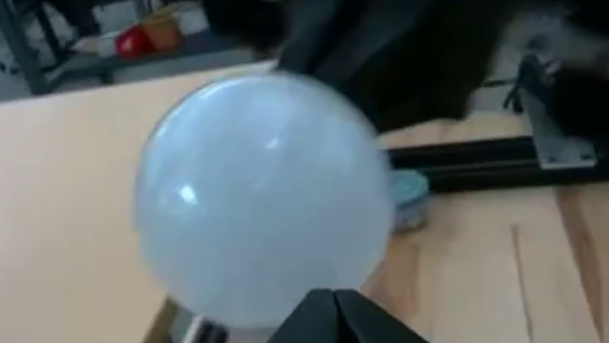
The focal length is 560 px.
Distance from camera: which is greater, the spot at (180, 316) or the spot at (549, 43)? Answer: The spot at (180, 316) is more distant.
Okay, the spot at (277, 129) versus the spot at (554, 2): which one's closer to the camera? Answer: The spot at (277, 129) is closest.
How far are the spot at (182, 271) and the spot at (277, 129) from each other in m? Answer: Somewhere around 0.040 m.
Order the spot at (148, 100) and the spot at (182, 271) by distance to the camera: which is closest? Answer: That's the spot at (182, 271).
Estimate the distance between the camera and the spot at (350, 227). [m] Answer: The depth is 0.130 m.
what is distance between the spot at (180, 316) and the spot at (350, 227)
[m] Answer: It's about 0.420 m.
